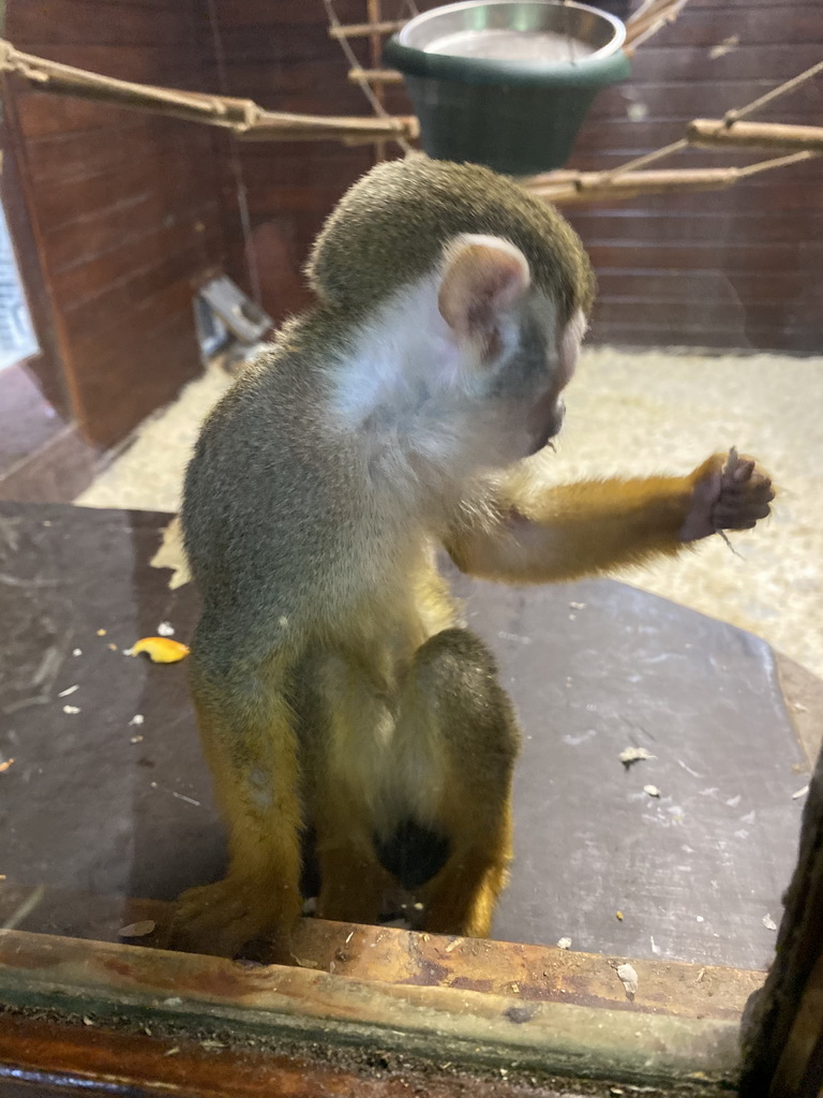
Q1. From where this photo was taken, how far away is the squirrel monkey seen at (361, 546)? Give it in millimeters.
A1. 322 mm

